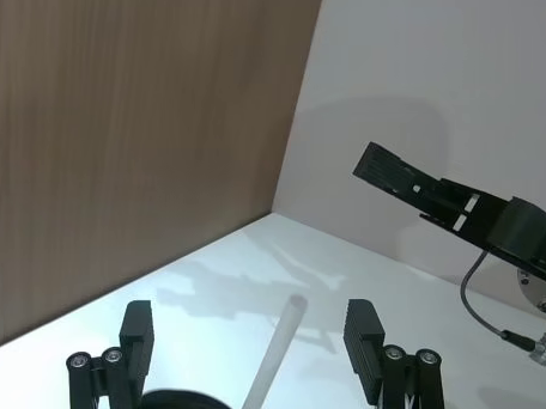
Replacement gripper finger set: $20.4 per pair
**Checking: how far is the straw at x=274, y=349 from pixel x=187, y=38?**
34.2 cm.

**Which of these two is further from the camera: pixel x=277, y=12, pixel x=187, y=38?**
Pixel x=277, y=12.

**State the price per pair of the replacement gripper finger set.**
The replacement gripper finger set costs $20.4 per pair.

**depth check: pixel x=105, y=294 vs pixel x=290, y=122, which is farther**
Pixel x=290, y=122.

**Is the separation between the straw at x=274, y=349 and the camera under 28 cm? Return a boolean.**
False

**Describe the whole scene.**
A white surface meets a brown wood-grain panel on the left and a plain pale wall on the right. Two black gripper fingers reach in from the bottom edge, with a pale, translucent rod-like object between them. A black mechanical arm with a cable extends in from the right, and soft shadows fall across the surface.

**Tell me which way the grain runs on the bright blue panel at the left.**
The panel is brown, with roughly vertical grain.

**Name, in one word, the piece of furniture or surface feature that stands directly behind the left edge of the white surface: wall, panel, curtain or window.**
Panel

